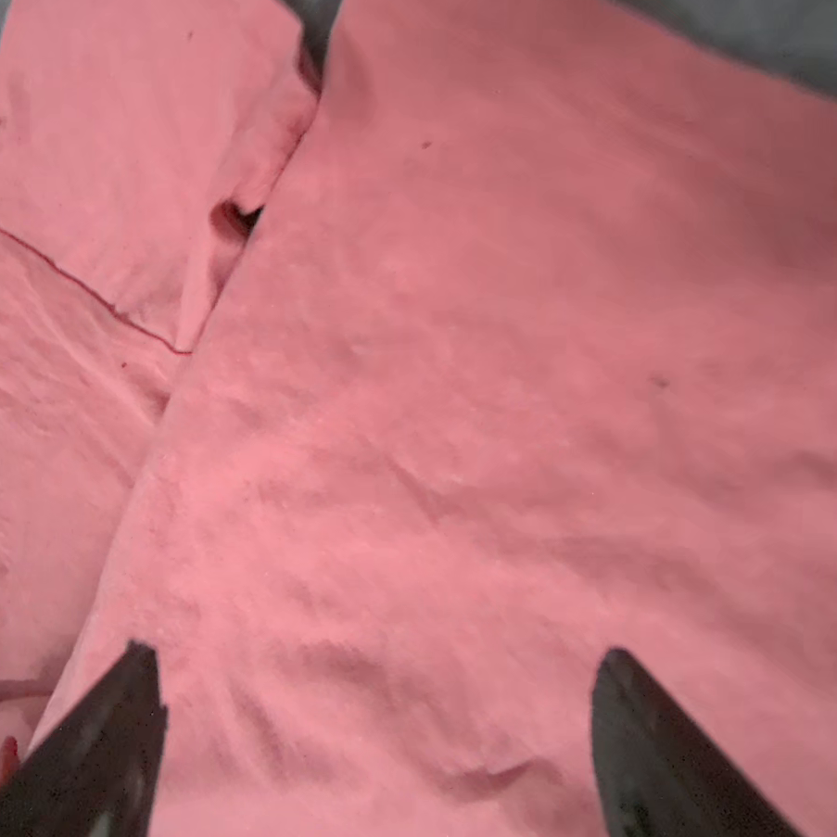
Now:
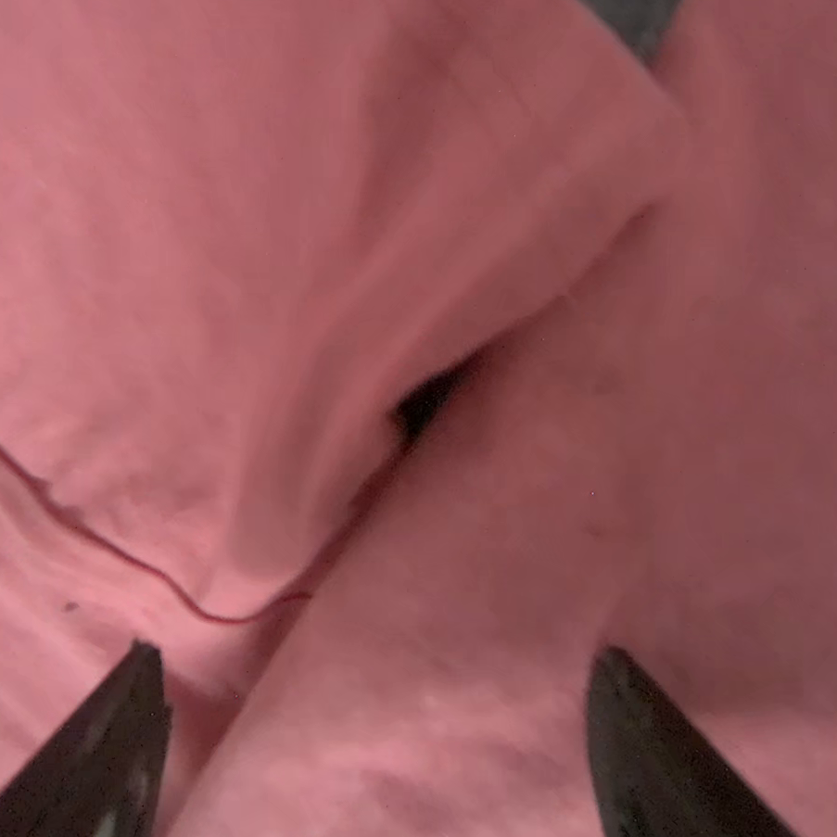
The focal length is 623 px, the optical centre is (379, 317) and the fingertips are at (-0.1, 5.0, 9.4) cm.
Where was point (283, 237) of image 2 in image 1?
[207, 159]
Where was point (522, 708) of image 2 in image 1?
[293, 365]
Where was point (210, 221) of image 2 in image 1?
[179, 156]
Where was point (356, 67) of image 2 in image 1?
[229, 70]
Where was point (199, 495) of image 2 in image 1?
[175, 295]
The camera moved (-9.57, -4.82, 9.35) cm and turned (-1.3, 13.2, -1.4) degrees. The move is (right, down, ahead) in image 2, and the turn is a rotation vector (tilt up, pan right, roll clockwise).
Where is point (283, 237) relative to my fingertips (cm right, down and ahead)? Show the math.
Match in image 1: (207, 159)
Lens distortion: small
With the camera's turn undone = (207, 159) rotated by (1.3, -13.2, 1.4) degrees = (42, 121)
Parallax in x = 42 − 283 = -241 px
Pixels from centre = 42 − 379 = -337 px
Depth = (focal length × move right − pixels from centre × move ahead) ÷ parallax = (623 × (-9.57) − (-337) × 9.35) ÷ (-241) = (-5962.11 − (-3150.95)) ÷ (-241) = -2811.16 ÷ (-241) = 11.7 cm
Right of the camera = (x − centre x) × depth ÷ focal length = (283 − 379) × 11.7 ÷ 623 = -1.8 cm
Down from the camera = (y − centre y) × depth ÷ focal length = (237 − 317) × 11.7 ÷ 623 = -1.5 cm
Offset = (right, down, depth) − fingertips = (-1.8, -1.5, 11.7) − (-0.1, 5.0, 9.4) = (-1.7, -6.5, 2.3) cm
Between the fingers? no
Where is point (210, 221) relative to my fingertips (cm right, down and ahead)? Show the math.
Match in image 1: (179, 156)
Lens distortion: small
With the camera's turn undone = (179, 156) rotated by (1.3, -13.2, 1.4) degrees = (8, 115)
Parallax in x = 8 − 210 = -202 px
Pixels from centre = 8 − 379 = -371 px
Depth = (focal length × move right − pixels from centre × move ahead) ÷ parallax = (623 × (-9.57) − (-371) × 9.35) ÷ (-202) = (-5962.11 − (-3468.85)) ÷ (-202) = -2493.26 ÷ (-202) = 12.3 cm
Right of the camera = (x − centre x) × depth ÷ focal length = (210 − 379) × 12.3 ÷ 623 = -3.3 cm
Down from the camera = (y − centre y) × depth ÷ focal length = (221 − 317) × 12.3 ÷ 623 = -1.9 cm
Offset = (right, down, depth) − fingertips = (-3.3, -1.9, 12.3) − (-0.1, 5.0, 9.4) = (-3.2, -6.9, 2.9) cm
Between the fingers? no
